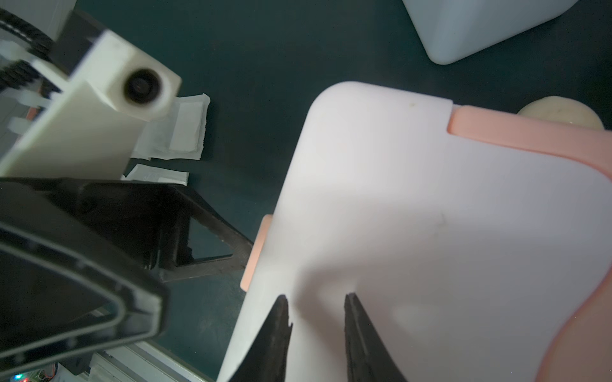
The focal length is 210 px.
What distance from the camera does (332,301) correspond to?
102 mm

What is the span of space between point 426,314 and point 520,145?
80mm

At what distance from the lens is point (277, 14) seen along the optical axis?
32.9 cm

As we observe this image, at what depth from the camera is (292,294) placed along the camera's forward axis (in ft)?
0.351

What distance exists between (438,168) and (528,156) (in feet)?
0.117

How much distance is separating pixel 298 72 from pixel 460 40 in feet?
0.628

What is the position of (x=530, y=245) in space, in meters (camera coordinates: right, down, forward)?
(0.089, 0.022, 0.087)

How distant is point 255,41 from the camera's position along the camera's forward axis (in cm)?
33.3

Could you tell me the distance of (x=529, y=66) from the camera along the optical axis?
229mm

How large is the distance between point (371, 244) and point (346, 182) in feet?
0.099

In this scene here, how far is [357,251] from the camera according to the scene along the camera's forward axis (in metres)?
0.103

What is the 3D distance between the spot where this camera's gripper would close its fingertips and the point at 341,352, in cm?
2.4

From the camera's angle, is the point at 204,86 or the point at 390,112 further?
the point at 204,86

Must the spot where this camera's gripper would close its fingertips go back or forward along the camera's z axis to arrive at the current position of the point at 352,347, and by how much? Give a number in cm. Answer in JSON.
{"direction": "back", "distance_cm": 2.5}

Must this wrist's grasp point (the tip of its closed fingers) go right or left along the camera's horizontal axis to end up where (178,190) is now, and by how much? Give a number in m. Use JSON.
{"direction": "left", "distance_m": 0.091}

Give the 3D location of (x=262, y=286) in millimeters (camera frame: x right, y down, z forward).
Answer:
(-26, 48, 112)

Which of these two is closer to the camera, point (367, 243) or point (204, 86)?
point (367, 243)

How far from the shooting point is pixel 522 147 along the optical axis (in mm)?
94

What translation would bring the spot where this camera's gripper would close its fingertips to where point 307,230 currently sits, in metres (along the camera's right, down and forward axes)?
(-0.003, -0.030, 0.015)

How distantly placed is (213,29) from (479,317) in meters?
0.467

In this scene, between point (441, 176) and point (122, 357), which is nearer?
point (441, 176)

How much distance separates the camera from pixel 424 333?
0.091m

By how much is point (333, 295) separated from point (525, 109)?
9.63 inches

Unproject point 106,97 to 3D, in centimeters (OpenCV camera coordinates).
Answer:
(-8.8, -3.6, 9.2)

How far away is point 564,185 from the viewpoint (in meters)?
0.088
